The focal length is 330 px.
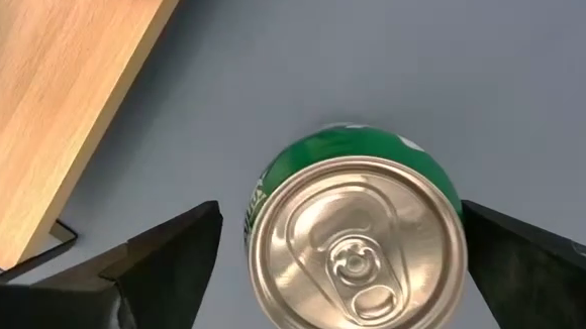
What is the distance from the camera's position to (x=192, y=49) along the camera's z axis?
0.187m

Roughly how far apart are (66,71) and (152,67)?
0.047 m

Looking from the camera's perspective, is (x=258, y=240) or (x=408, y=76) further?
(x=408, y=76)

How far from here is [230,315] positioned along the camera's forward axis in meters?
0.205

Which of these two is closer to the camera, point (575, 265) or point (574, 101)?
point (575, 265)

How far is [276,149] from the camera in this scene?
0.190m

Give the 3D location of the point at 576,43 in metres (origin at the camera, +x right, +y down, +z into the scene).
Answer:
(0.153, -0.065, 0.168)

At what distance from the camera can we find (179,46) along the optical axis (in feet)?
0.615

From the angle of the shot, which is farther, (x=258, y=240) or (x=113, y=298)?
(x=258, y=240)

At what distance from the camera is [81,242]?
0.206m

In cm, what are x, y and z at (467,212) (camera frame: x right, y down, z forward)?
(5.2, 1.4, 9.6)

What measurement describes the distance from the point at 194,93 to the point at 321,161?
0.422 ft

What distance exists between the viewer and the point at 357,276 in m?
0.087

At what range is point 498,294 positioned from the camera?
8.3 centimetres

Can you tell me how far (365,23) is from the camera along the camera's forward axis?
178 millimetres

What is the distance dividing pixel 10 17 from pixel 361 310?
18.7 cm

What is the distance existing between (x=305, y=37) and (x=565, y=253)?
154mm
